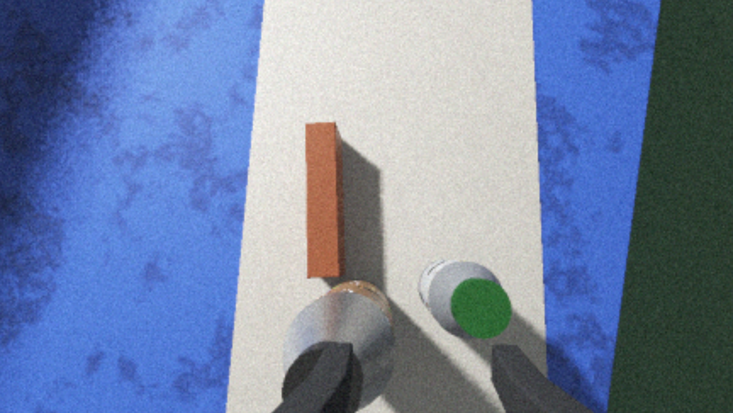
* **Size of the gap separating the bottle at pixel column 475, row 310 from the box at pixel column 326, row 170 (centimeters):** 6.2cm
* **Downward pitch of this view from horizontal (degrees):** 82 deg
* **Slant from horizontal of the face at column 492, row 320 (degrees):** 0 deg
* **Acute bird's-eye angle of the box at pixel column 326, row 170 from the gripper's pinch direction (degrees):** 87 deg
